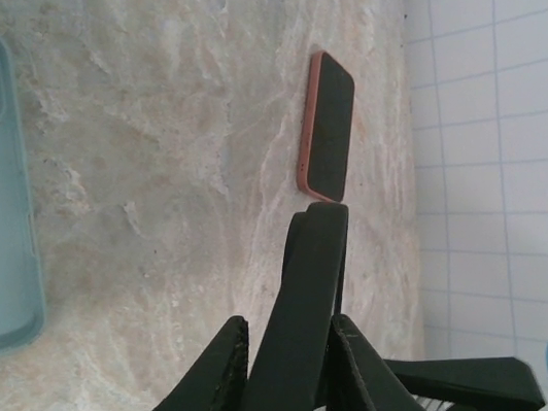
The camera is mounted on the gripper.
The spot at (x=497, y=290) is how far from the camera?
63.2 cm
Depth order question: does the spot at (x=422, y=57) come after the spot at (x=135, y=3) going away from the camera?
yep
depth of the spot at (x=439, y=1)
64.3 cm
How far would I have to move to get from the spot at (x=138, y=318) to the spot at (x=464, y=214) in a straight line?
56.5 cm
